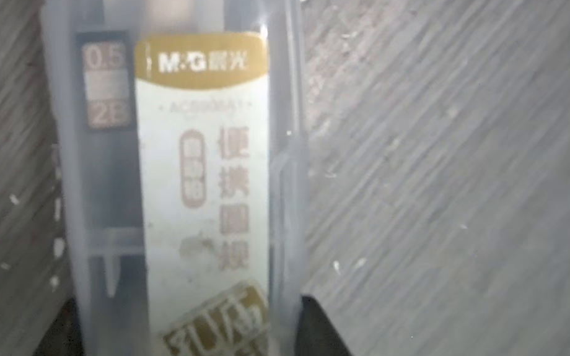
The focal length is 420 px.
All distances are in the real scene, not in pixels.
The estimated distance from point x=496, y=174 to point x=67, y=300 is 10.5 cm.
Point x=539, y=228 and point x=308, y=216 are 6.2 cm apart.
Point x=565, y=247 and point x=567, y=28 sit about 5.4 cm from each other.
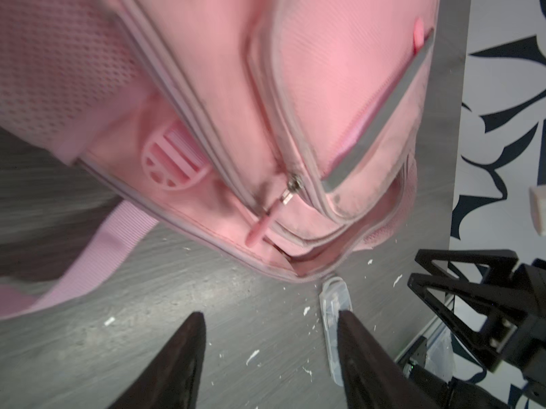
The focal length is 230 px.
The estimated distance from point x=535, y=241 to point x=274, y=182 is 70.9 cm.
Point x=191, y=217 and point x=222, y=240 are 2.4 cm apart.
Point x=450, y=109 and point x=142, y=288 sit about 64.7 cm from each other.
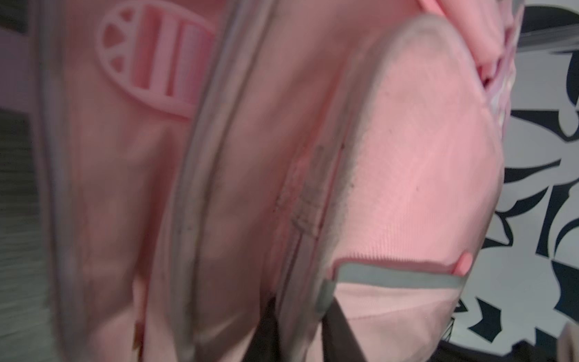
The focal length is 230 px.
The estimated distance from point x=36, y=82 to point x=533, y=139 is 83.4 cm.
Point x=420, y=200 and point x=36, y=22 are 15.0 cm apart.
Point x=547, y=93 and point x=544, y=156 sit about 14.1 cm from each other.
